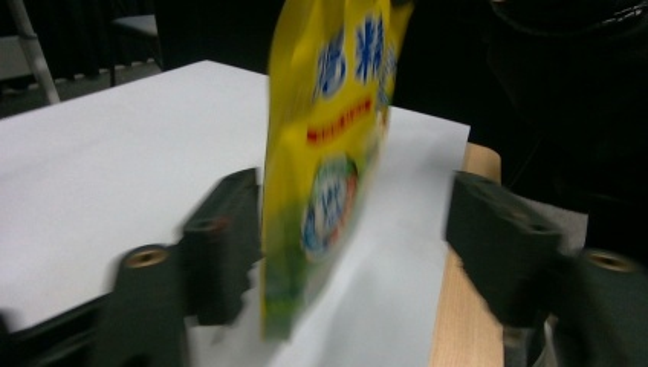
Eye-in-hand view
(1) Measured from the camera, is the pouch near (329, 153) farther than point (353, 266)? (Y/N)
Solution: N
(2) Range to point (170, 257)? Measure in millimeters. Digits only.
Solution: 66
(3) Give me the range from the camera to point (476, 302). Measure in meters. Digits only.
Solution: 0.262
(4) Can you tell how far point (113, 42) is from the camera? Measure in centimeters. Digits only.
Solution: 204.7
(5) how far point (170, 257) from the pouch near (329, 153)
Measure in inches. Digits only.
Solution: 3.1
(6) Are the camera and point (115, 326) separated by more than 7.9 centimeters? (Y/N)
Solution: N
